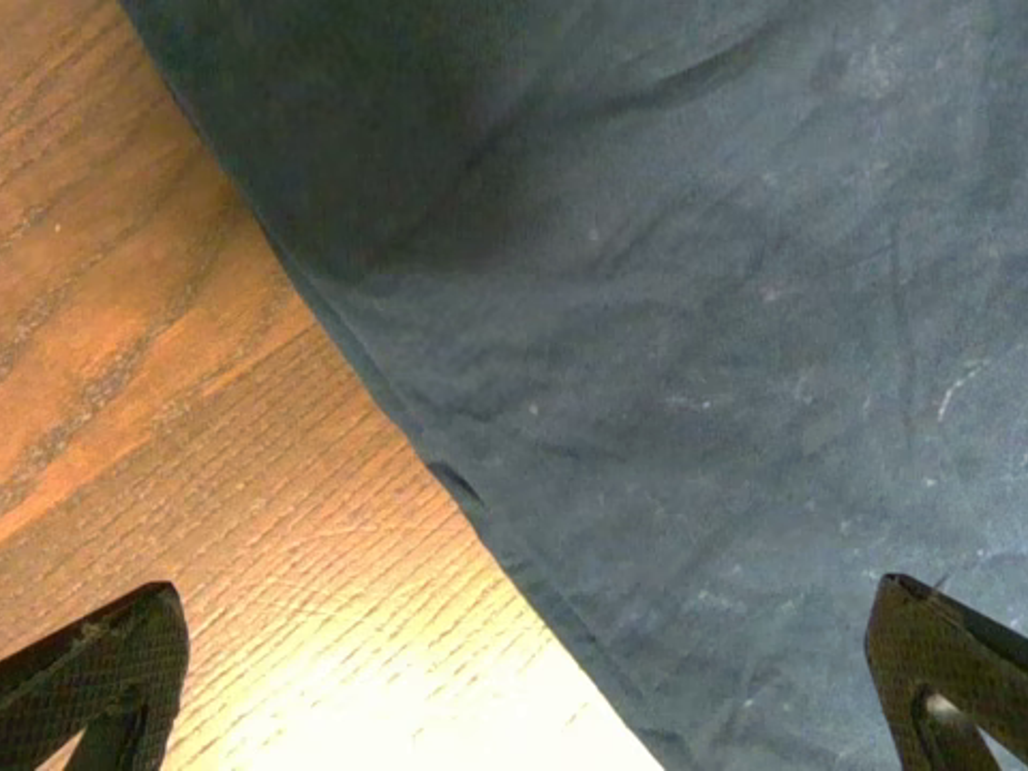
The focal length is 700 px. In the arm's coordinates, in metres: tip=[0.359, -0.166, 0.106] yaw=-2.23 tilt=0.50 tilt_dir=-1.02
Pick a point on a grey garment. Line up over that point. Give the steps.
Grey garment: pixel (748, 264)
Spot straight below the gripper: (450, 516)
Gap right in the image ≈ 0.088 m
Gap up in the image ≈ 0.076 m
Image right, in the arm's axes = (cos(yaw), sin(yaw)) = (cos(-2.23), sin(-2.23)) = (-0.612, -0.790)
Image up, in the arm's axes = (-sin(yaw), cos(yaw)) = (0.790, -0.612)
Move = gap right · image right + gap up · image up = 0.088 · (-0.612, -0.790) + 0.076 · (0.790, -0.612) = (0.006, -0.116) m
Goal = tip + move = (0.359, -0.166) + (0.006, -0.116) = (0.365, -0.282) m
Distance to move = √(0.006² + (-0.116)²) = 0.116 m
Lined up before the move (within 0.02 m)? 0.116 ≥ 0.02, so no
